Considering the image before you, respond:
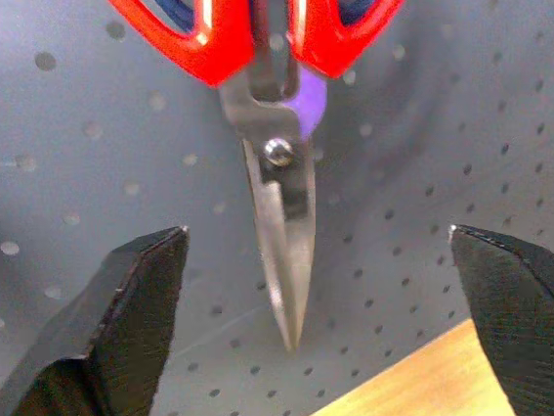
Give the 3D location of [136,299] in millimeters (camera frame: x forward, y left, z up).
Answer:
(70, 26, -17)

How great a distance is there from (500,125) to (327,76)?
0.159 meters

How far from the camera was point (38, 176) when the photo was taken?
0.476ft

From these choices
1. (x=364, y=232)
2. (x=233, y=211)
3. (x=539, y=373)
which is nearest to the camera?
(x=539, y=373)

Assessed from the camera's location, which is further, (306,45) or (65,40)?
(65,40)

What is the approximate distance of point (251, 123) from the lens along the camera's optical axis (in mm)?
103

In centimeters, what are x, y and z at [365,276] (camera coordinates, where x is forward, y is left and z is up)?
(22.2, -5.1, -4.0)

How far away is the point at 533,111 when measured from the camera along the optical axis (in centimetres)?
21.1

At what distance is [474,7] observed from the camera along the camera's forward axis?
0.173 metres

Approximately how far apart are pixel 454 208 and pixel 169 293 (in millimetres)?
187

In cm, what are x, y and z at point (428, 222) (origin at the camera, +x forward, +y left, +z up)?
(22.0, -8.7, -0.8)

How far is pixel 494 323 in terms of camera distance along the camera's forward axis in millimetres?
84

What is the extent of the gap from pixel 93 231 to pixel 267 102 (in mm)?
102

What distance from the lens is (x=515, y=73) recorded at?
0.643ft

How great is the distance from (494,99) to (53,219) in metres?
0.218

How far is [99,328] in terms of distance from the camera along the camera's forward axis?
0.061 meters

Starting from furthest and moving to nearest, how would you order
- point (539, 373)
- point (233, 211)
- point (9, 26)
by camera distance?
point (233, 211), point (9, 26), point (539, 373)

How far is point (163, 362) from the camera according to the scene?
3.28 inches

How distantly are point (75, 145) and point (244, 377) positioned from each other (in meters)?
0.161

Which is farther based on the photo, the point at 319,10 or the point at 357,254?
the point at 357,254

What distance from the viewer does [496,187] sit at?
22.6cm

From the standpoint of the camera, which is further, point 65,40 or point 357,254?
point 357,254
